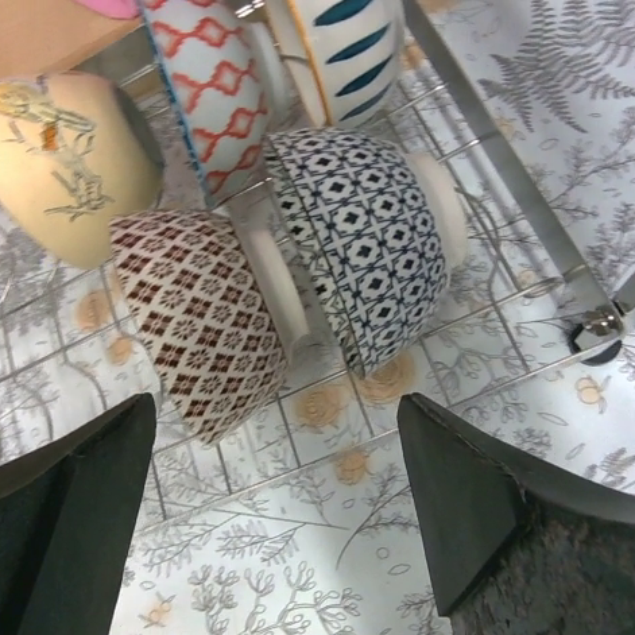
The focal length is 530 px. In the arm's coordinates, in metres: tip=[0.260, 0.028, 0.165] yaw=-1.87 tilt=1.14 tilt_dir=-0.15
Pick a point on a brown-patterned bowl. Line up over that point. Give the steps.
Brown-patterned bowl: pixel (200, 317)
Where the gripper would land: (368, 427)
Offset right in the image ≈ -0.040 m
Offset up in the image ≈ 0.034 m
Image right, in the arm's axes = (cos(yaw), sin(yaw)) = (cos(-1.87), sin(-1.87)) = (-0.295, -0.956)
Image up, in the arm's axes = (-sin(yaw), cos(yaw)) = (0.956, -0.295)
Move = offset right * image right + offset up * image up = -0.040 * (-0.295, -0.956) + 0.034 * (0.956, -0.295) = (0.044, 0.028) m
Target = tip + move = (0.260, 0.028) + (0.044, 0.028) = (0.304, 0.056) m
Distance to move = sqrt(0.044^2 + 0.028^2) = 0.052 m
Lined up already (within 0.02 m)? 0.052 >= 0.02, so no
